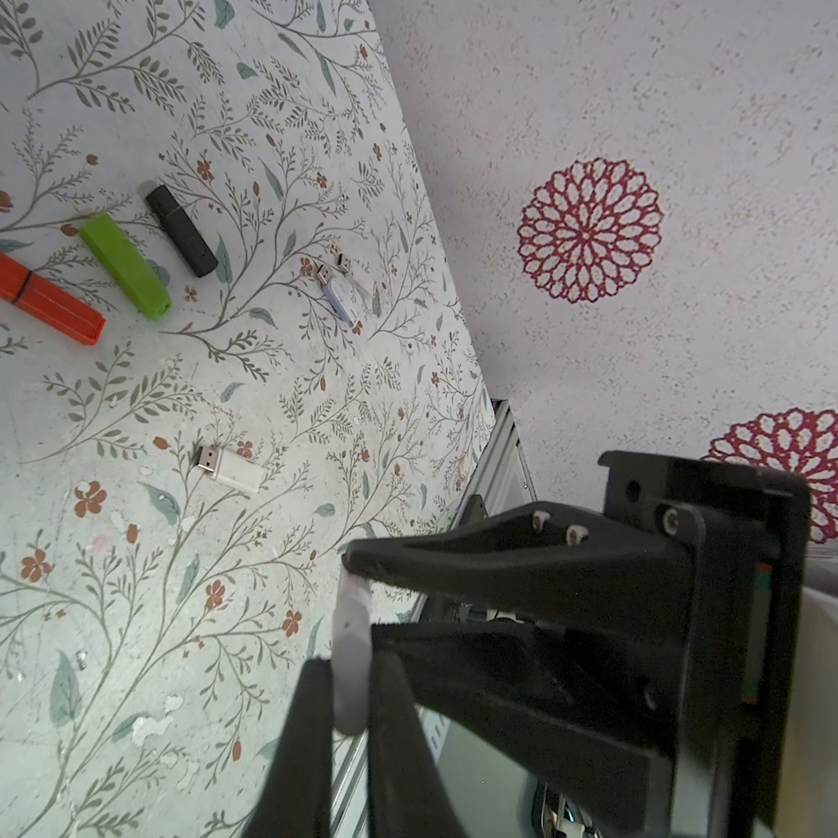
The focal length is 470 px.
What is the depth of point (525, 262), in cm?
68.5
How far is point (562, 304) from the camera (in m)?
0.688
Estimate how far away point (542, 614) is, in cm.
11.6
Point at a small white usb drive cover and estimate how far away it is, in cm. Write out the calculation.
Location: (229, 466)
Edge pixels: (197, 455), (261, 482)
Size in pixels = √((261 − 197)² + (482 − 455)²) = 69 px
True size ≈ 4.6 cm
Depth = focal length × true size / size in pixels = 470 × 4.6 / 69 = 31.3 cm
